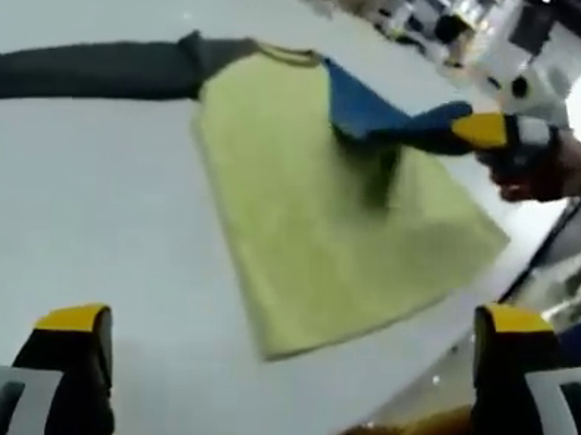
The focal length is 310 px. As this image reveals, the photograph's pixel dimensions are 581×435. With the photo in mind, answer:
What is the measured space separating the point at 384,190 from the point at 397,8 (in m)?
3.36

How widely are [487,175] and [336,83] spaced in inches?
13.60

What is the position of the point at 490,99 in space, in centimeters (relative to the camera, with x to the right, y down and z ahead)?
(118.6, -65.3, 146.6)

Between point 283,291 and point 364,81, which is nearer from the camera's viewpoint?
point 283,291

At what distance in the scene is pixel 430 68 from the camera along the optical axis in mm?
1110

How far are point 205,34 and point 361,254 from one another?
405 mm

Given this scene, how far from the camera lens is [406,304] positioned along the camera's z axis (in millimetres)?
231

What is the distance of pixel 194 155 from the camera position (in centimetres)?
24.5

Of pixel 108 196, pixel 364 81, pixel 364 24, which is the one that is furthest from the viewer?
pixel 364 24

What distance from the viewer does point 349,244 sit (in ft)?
0.82

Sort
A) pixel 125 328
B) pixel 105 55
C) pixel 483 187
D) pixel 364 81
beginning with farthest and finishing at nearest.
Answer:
pixel 364 81, pixel 483 187, pixel 105 55, pixel 125 328

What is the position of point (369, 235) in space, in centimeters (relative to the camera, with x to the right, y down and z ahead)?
(6.9, 1.7, 26.6)

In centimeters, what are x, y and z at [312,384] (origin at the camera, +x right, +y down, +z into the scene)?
(1.3, 9.9, 16.5)

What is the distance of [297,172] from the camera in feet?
0.92

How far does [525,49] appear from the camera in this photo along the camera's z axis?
1.40 meters

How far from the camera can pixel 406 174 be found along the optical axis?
1.204 ft

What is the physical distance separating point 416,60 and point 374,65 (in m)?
0.55

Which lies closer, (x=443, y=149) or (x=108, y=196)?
(x=108, y=196)

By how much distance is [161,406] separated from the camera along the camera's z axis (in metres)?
0.13

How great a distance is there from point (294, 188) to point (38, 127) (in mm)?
229

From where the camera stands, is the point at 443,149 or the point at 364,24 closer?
the point at 443,149

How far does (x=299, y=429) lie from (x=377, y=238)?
0.17m

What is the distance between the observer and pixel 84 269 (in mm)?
150
